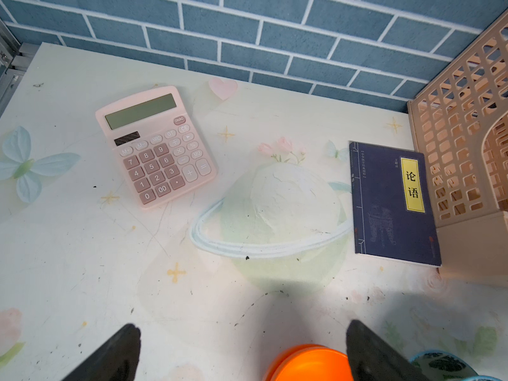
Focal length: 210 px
Query: Let me check the distance from the leaf-print bowl at (440, 365) to the pink calculator at (160, 154). Answer in a sentence.
Result: A straight line from the leaf-print bowl at (440, 365) to the pink calculator at (160, 154) would be 424 mm long.
Query: What would you say the width of the pink calculator is? Answer in a sentence.
Result: A gripper closing on the pink calculator needs an opening of about 115 mm.
Query: In this image, which is closer: the leaf-print bowl at (440, 365) or the navy book? Answer in a sentence.
Result: Of the two, the leaf-print bowl at (440, 365) and the navy book, the one nearest the camera is the leaf-print bowl.
